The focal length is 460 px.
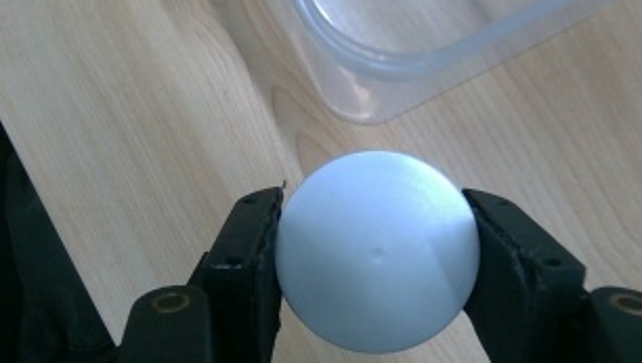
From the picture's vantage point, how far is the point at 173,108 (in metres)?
0.244

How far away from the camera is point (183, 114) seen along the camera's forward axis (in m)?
0.243

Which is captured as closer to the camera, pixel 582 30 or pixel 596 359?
pixel 596 359

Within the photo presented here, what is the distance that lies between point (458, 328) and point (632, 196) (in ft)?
0.388

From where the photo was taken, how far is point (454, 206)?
8.7 cm

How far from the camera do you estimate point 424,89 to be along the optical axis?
0.804 feet

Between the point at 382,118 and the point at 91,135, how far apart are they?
154 millimetres

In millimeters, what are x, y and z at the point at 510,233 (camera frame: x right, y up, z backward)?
(33, -9, -79)

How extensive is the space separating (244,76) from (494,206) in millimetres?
183

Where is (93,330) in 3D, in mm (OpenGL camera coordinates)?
(-165, -108, -330)

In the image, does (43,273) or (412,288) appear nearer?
(412,288)

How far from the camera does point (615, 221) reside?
9.37 inches

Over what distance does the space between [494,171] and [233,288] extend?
0.201 metres

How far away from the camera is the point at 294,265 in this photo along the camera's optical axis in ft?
0.283

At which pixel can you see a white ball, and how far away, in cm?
(374, 250), 8.5 cm

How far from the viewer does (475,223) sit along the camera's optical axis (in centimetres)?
8.8

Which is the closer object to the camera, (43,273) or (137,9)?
(137,9)

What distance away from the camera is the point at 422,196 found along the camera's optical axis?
8.6 cm
